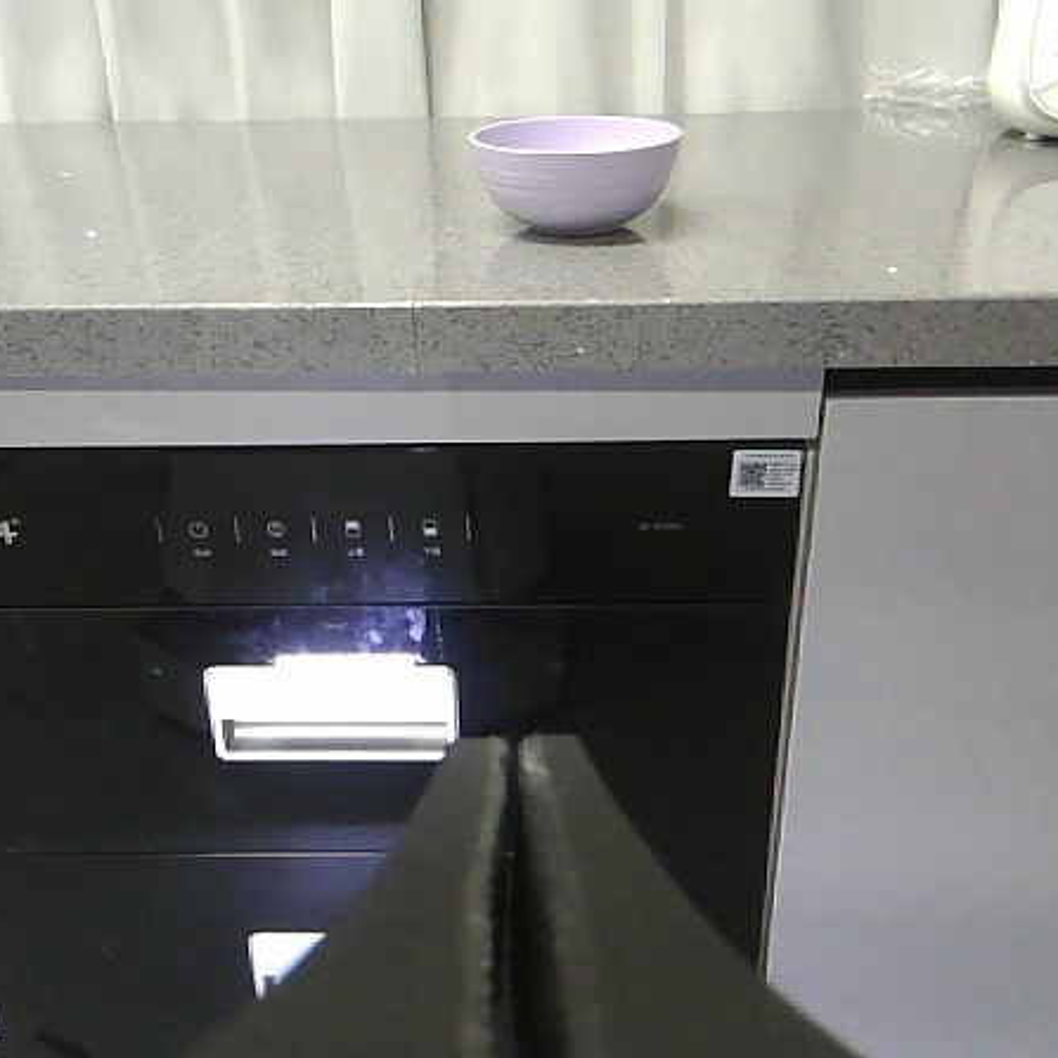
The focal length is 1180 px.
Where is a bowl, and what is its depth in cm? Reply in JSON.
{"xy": [573, 176], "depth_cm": 70.1}
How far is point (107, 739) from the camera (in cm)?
80.7
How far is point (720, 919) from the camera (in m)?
0.86
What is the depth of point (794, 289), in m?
0.64
